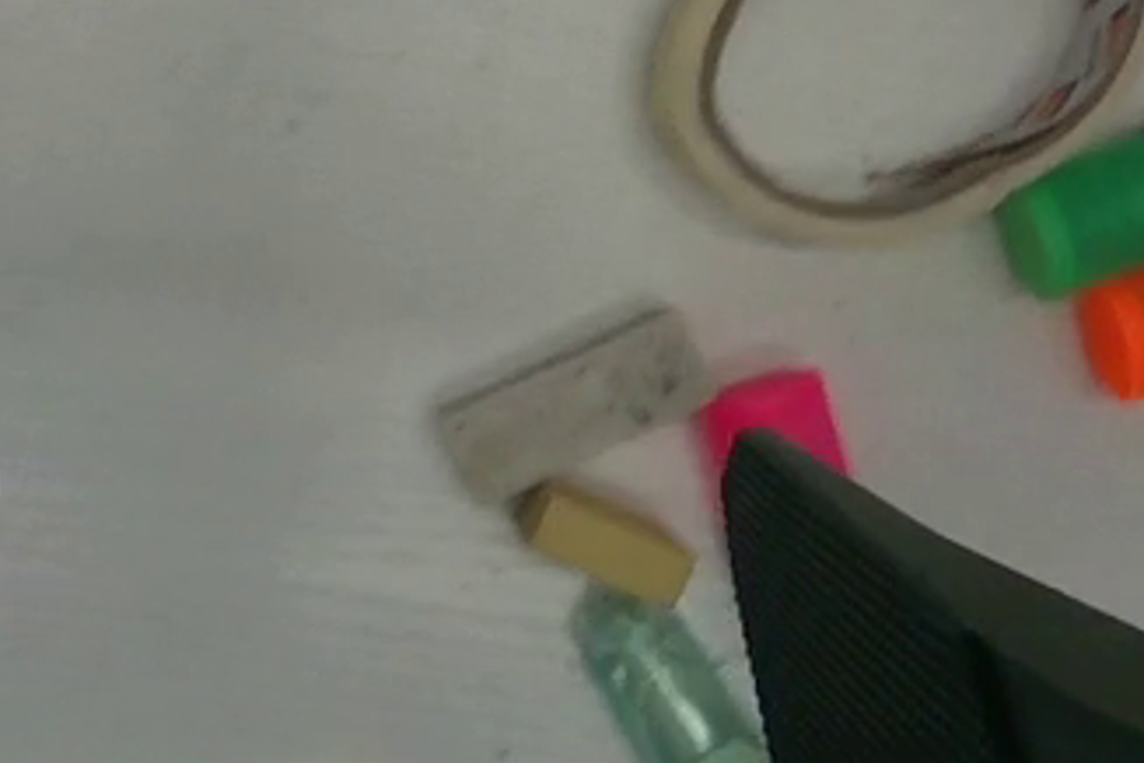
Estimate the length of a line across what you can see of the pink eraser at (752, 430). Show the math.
Real size: about 2.6 cm
Opposite edges: (702, 439), (833, 417)
Size in pixels = sqrt((833 - 702)^2 + (439 - 417)^2) = 133 px
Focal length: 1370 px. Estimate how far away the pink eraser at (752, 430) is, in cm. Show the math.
Depth = focal length * real size / size in pixels = 1370 * 2.6 / 133 = 26.8 cm
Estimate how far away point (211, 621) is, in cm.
28.0
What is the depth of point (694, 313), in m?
0.283
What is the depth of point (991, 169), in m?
0.274
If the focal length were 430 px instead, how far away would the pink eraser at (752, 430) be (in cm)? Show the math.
Depth = focal length * real size / size in pixels = 430 * 2.6 / 133 = 8.4 cm
